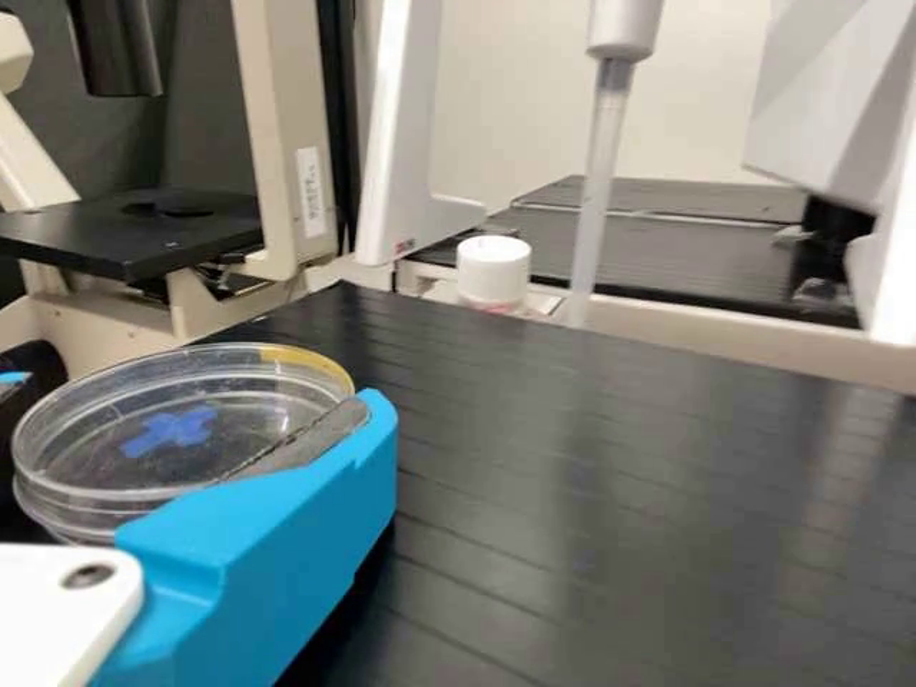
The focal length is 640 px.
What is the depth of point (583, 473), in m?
0.219
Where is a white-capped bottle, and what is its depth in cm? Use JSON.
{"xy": [491, 274], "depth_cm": 35.7}
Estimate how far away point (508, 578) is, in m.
0.174
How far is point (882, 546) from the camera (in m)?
0.185
